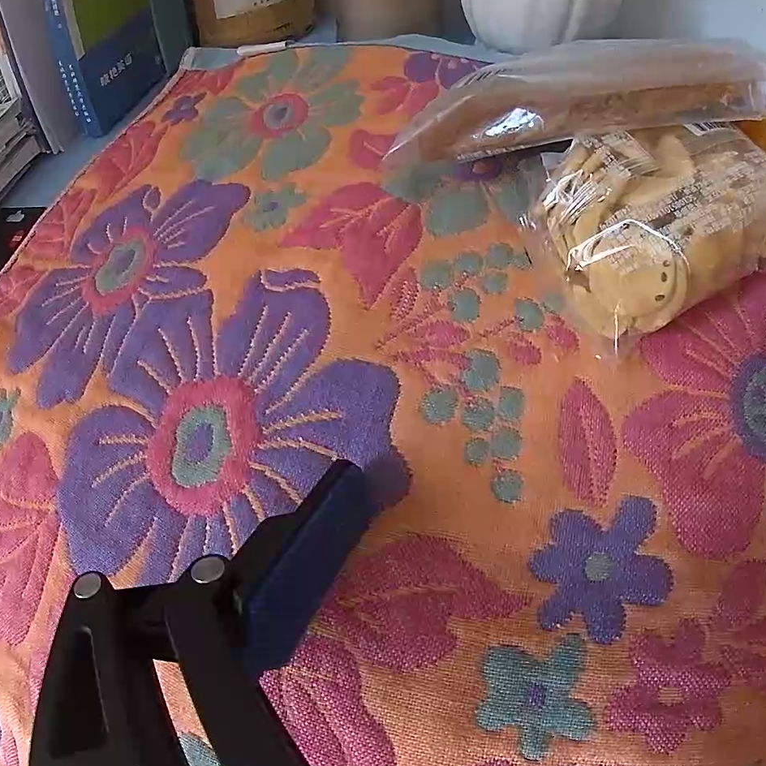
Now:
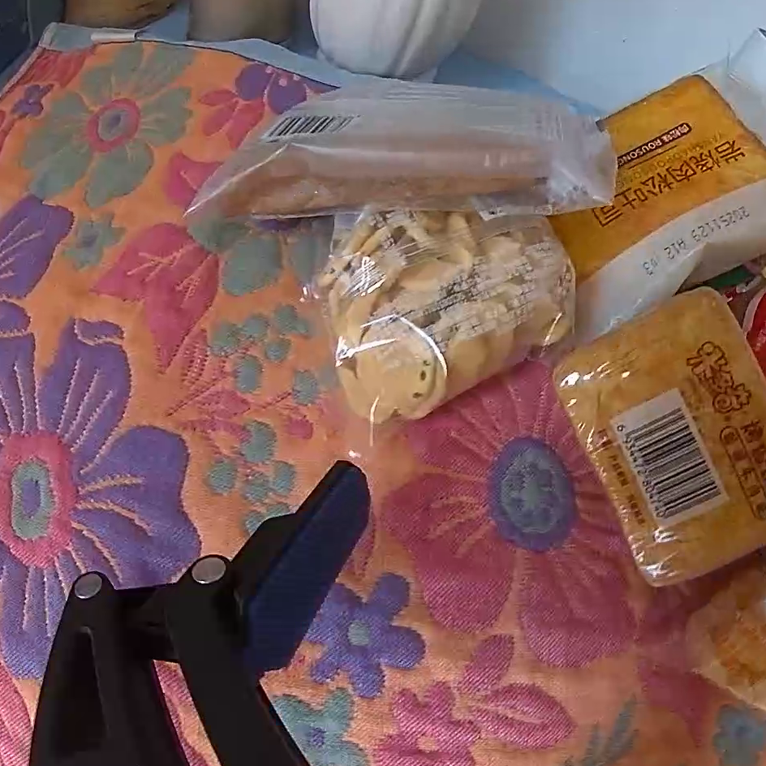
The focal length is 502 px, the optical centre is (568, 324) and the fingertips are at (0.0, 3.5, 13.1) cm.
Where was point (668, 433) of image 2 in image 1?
out of view
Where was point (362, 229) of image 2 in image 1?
[578, 152]
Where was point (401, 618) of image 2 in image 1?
[646, 547]
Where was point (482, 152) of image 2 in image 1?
[691, 63]
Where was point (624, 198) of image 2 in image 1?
out of view
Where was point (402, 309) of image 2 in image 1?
[633, 216]
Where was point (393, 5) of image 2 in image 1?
out of view
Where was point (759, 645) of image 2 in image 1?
out of view
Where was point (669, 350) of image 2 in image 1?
out of view
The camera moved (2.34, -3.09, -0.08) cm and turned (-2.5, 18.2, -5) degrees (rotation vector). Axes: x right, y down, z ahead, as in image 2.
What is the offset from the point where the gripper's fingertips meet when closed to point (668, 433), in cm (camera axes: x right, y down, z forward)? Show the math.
In image 1: out of view, so can't triangulate
Estimated depth ≈ 13.2 cm
Right of the camera ≈ 2.7 cm
Down from the camera ≈ 3.0 cm
From the fingertips = (right, down, depth) - fingertips = (2.7, 3.0, 13.2) - (0.0, 3.5, 13.1) = (2.7, -0.5, 0.1) cm
Is that point where the fingertips would close? maybe
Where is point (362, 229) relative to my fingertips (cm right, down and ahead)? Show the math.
In image 1: (578, 152)
Lens distortion: significant, but it mostly cancels in the depth
Corrected for the turn = (578, 152) rotated by (2.5, -18.2, 5) degrees = (430, 114)
Disparity in y = 114 - 229 = -115 px
Pixels from centre = 114 - 324 = -210 px
Depth = (focal length * move down - pixels from centre * move ahead) / disparity = (502 * (-3.09) - (-210) * (-0.08)) / (-115) = (-1551.18 - 16.8) / (-115) = -1567.98 / (-115) = 13.6 cm
Right of the camera ≈ -6.1 cm
Down from the camera ≈ -2.8 cm
From the fingertips = (right, down, depth) - fingertips = (-6.1, -2.8, 13.6) - (0.0, 3.5, 13.1) = (-6.1, -6.3, 0.5) cm
Is that point where the fingertips would close? no
